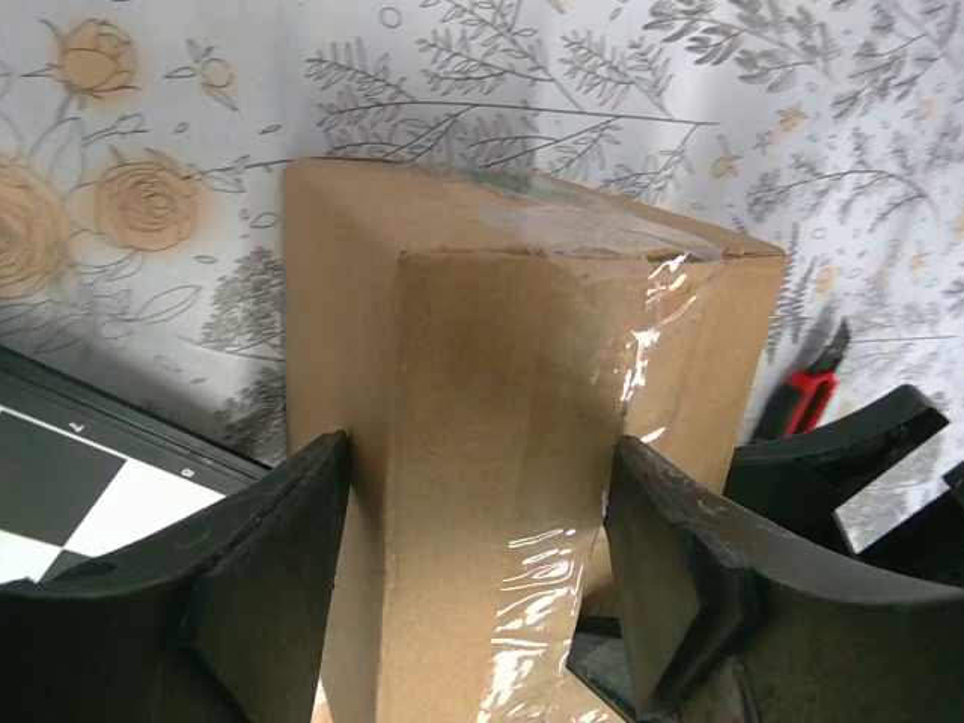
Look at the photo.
<question>Can you confirm the red-and-black cutter at (799, 399) lies to the right of the end effector? Return a boolean.</question>
<answer>True</answer>
<question>How far forward, along the gripper's axis, is the red-and-black cutter at (799, 399) from the tips of the jaws? Report lengths in inches.</question>
<answer>5.2 inches</answer>
<question>Determine the left-right offset of the box at (529, 317) from the fingertips. Report lengths in inches.</question>
<answer>Right 0.3 inches</answer>
